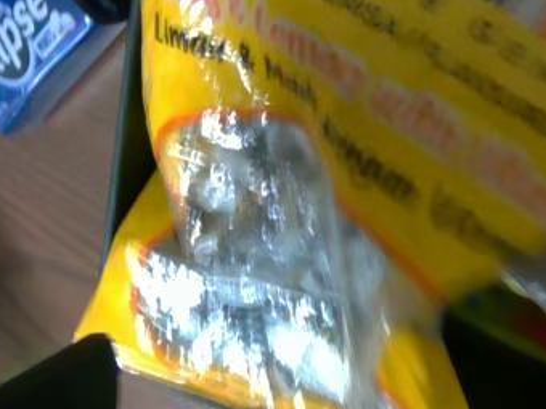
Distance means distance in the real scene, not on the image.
I want to know how far the spot at (x=137, y=170) is from the spot at (x=199, y=348). Round it.
4 centimetres
I want to know how far the spot at (x=82, y=56) is from the spot at (x=232, y=324).
(A) 14 centimetres
(B) 6 centimetres
(A)
I want to know how far the spot at (x=196, y=226) is from the spot at (x=65, y=133).
(A) 23 centimetres
(B) 16 centimetres
(B)
What depth would a depth sensor at the camera report for the spot at (x=196, y=226)?
(A) 16 centimetres
(B) 26 centimetres
(C) 10 centimetres
(C)
What's the camera depth reading for the spot at (x=137, y=170)?
(A) 7 centimetres
(B) 19 centimetres
(C) 12 centimetres
(C)
What depth would a depth sensor at the camera report for the spot at (x=65, y=133)?
(A) 14 centimetres
(B) 8 centimetres
(C) 24 centimetres
(C)
Check if the spot at (x=82, y=56) is closer to camera than the spot at (x=199, y=348).
(A) No
(B) Yes
(A)
